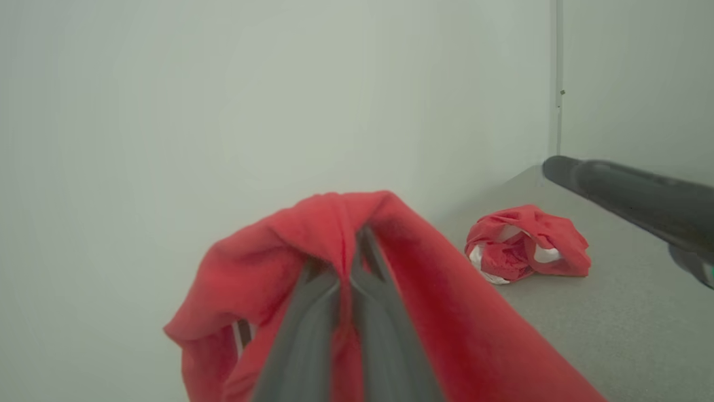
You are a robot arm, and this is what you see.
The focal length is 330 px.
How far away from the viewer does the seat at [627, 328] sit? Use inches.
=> 16.5
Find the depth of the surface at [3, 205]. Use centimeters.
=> 39.2
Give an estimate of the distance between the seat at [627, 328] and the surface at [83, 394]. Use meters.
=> 0.788
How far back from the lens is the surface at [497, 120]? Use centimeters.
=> 128.7
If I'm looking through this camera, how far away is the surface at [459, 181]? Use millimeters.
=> 1161
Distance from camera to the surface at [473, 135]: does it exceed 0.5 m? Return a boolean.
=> True
